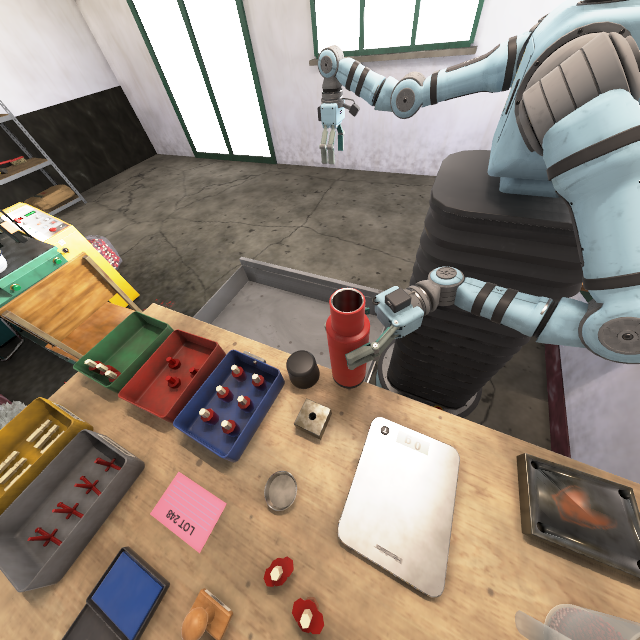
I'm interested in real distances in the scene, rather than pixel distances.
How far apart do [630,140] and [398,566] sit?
0.62 metres

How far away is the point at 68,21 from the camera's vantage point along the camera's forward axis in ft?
10.89

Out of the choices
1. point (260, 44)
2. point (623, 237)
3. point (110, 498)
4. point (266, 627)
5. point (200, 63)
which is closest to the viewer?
point (623, 237)

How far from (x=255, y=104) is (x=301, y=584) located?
4475mm

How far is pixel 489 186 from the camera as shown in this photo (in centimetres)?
54.9

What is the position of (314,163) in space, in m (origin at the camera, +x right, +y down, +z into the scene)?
(-0.079, -2.243, 3.585)

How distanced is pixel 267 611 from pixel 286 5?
418.7cm

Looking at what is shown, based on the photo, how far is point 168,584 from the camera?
1.339 ft

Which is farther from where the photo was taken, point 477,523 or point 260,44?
point 260,44

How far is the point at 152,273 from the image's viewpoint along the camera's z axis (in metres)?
2.44

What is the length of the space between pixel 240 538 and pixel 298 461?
0.15m

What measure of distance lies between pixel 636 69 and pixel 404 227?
7.781ft

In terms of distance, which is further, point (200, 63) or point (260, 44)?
point (200, 63)

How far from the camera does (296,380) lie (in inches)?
22.40

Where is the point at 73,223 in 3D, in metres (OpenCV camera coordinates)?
(-3.230, -1.265, 3.278)

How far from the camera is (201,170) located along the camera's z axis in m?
3.97

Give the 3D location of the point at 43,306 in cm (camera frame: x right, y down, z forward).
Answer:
(-114.1, -5.6, 103.3)

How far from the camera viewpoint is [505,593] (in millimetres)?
370

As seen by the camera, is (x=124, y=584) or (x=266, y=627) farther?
(x=124, y=584)

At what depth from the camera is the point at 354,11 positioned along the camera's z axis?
7.687ft

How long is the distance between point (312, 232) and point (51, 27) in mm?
4448

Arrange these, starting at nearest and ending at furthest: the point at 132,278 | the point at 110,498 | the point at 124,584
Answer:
1. the point at 124,584
2. the point at 110,498
3. the point at 132,278

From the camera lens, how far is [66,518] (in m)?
0.48
